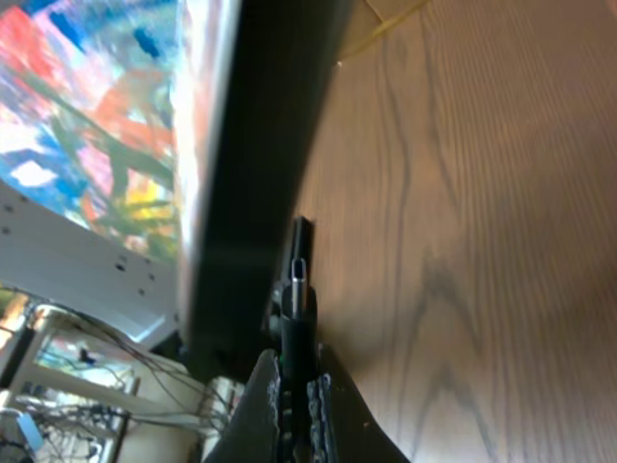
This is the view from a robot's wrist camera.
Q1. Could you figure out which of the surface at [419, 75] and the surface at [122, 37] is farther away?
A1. the surface at [122, 37]

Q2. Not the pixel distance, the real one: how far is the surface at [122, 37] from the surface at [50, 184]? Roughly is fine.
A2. ~25 inches

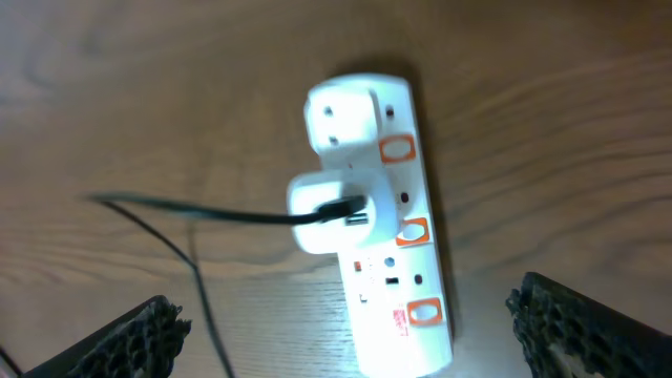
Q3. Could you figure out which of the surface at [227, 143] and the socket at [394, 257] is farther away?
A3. the surface at [227, 143]

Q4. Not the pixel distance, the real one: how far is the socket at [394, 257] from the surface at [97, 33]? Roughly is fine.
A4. ~14 inches

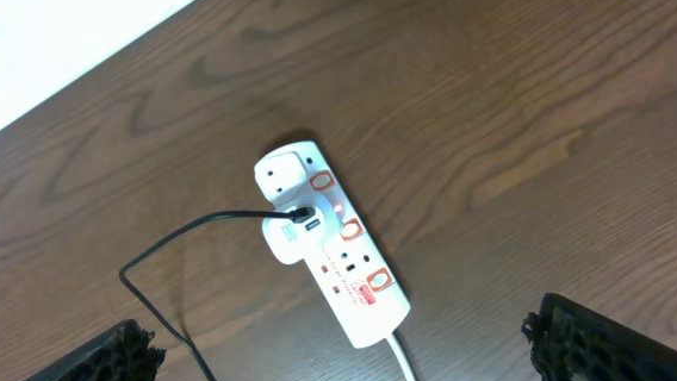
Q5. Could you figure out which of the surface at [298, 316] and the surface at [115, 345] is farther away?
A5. the surface at [298, 316]

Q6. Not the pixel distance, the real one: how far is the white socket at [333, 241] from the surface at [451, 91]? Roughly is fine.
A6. ~8 inches

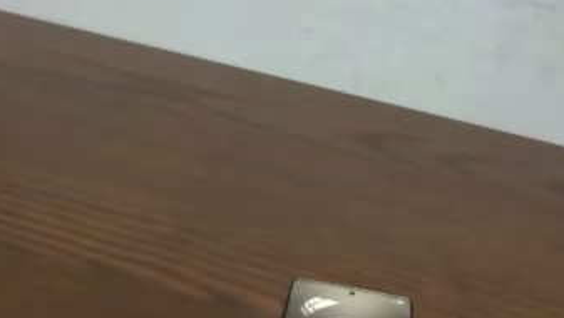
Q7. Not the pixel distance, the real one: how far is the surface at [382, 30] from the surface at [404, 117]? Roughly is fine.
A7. ~4 inches

